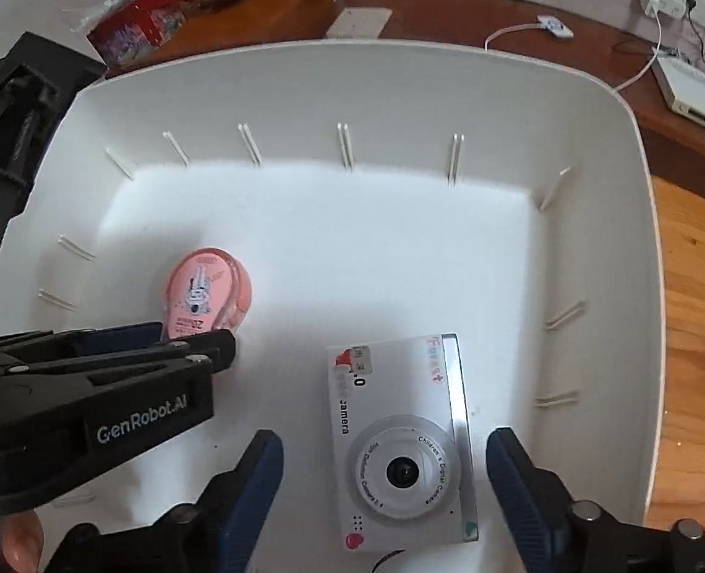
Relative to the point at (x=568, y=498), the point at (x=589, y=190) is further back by 6.6 cm.
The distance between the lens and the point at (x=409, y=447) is 13.4 cm.
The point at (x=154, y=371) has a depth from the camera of 10.2 cm.
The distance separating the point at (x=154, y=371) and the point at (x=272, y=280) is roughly 9.9 cm.
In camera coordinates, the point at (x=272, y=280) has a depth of 19.5 cm.
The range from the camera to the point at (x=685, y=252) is 16.8 cm.
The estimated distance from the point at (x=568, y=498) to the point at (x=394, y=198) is 16.6 cm.
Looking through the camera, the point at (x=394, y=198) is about 20.1 cm away.
